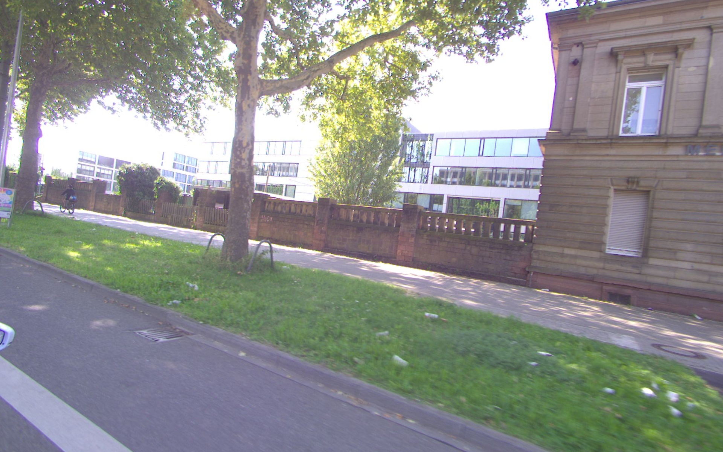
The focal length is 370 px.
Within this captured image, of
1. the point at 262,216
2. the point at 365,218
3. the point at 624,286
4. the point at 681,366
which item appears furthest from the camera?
the point at 262,216

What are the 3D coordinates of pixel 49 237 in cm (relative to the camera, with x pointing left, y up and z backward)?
(916, -3, -1086)

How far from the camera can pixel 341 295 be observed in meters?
6.74

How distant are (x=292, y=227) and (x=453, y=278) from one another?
9352mm

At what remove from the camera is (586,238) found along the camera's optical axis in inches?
502

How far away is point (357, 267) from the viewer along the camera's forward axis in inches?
532

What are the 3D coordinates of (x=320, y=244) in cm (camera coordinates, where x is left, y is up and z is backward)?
(210, -38, -1840)

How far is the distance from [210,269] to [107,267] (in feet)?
6.42

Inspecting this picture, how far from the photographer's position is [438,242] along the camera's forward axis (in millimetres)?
15438

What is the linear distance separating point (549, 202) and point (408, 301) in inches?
334

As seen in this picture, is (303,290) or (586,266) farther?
(586,266)

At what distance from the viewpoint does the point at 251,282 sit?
7.74 m

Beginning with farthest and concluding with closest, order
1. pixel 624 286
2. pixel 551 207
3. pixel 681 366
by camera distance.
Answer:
pixel 551 207 → pixel 624 286 → pixel 681 366

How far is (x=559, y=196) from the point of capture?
13.2 meters

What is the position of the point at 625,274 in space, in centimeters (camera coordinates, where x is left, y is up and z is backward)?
(-860, -121, -1217)

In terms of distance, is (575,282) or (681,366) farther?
(575,282)

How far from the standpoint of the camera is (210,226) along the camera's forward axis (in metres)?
22.7

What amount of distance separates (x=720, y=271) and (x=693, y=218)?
164 cm

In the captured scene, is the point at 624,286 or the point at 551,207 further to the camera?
the point at 551,207

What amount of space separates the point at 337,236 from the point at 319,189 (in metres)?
14.0

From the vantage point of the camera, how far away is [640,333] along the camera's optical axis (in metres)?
7.85

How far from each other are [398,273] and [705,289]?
9.23 meters

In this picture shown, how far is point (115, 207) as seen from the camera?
94.4 feet
